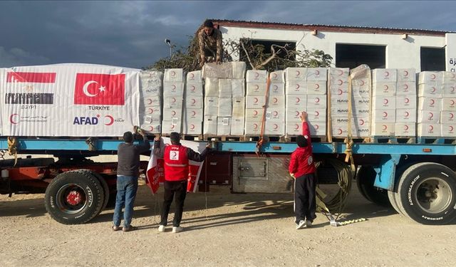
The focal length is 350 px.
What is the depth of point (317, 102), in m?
6.297
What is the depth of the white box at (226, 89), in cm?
634.4
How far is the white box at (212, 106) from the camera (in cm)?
633.6
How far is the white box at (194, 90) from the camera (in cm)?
634.0
